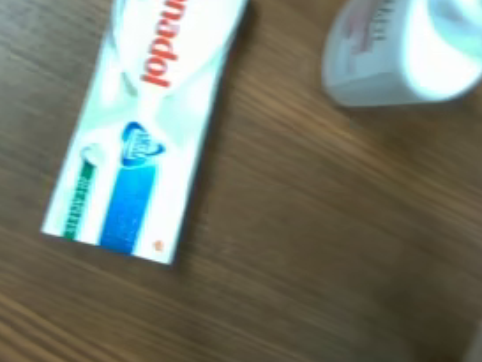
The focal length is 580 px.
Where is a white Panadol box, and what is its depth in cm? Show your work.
Pixel: (120, 195)
Endpoints: (90, 86), (207, 120)
Size in the image = √((207 − 90)² + (120 − 86)²) = 122 px
Physical size ≈ 4.7 cm
Distance = focal length × physical size ÷ size in the image = 580 × 4.7 ÷ 122 = 22.3 cm
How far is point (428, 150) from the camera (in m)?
0.27
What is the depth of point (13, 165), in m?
0.24
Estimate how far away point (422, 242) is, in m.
0.26
